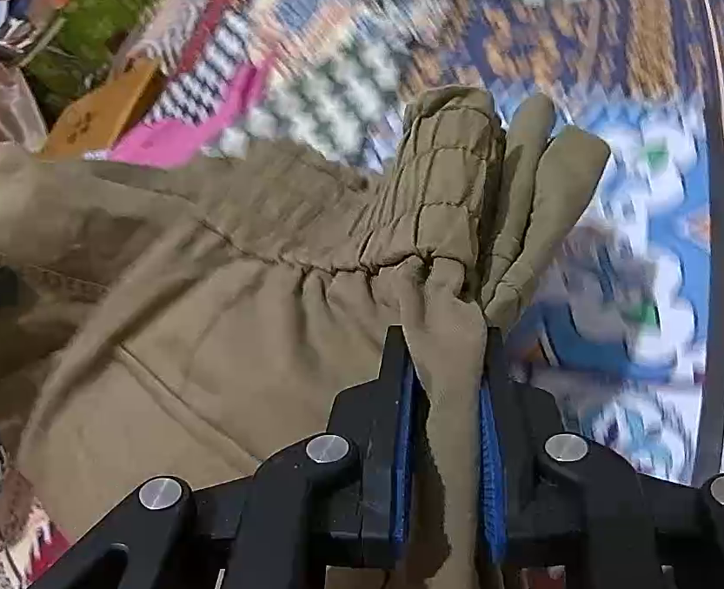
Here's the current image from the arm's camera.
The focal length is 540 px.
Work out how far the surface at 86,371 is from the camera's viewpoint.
Roughly 20.3 cm
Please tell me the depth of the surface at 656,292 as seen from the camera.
Roughly 18.5 cm
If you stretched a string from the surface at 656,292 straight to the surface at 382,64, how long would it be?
Roughly 21.7 cm
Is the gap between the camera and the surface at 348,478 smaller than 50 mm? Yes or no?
No
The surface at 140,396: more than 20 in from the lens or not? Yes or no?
No
